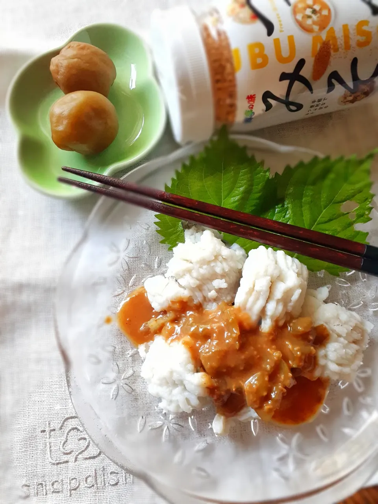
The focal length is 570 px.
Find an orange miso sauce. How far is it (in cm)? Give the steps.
Pixel: (238, 355)
Edge pixels: (122, 304), (326, 393)
Span in pixels = √((326 - 122)² + (393 - 304)²) = 223 px
Actual span ≈ 10.8 cm
Depth = focal length × actual span / span in pixels = 570 × 10.8 / 223 = 27.6 cm
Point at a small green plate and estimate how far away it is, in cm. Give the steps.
Pixel: (122, 95)
Edge pixels: (19, 164), (151, 61)
Span in pixels = √((151 - 19)² + (164 - 61)²) = 167 px
Actual span ≈ 10.1 cm
Depth = focal length × actual span / span in pixels = 570 × 10.1 / 167 = 34.5 cm
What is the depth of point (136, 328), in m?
0.308
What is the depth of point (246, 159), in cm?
31.0
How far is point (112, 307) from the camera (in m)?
0.320
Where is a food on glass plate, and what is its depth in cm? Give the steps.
Pixel: (240, 334)
Edge pixels: (121, 303), (359, 364)
Span in pixels = √((359 - 121)² + (364 - 303)²) = 246 px
Actual span ≈ 12.1 cm
Depth = focal length × actual span / span in pixels = 570 × 12.1 / 246 = 28.0 cm
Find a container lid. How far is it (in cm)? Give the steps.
Pixel: (183, 72)
Edge pixels: (170, 9), (197, 141)
Span in pixels = √((197 - 170)² + (141 - 9)²) = 135 px
Actual span ≈ 6.5 cm
Depth = focal length × actual span / span in pixels = 570 × 6.5 / 135 = 27.4 cm
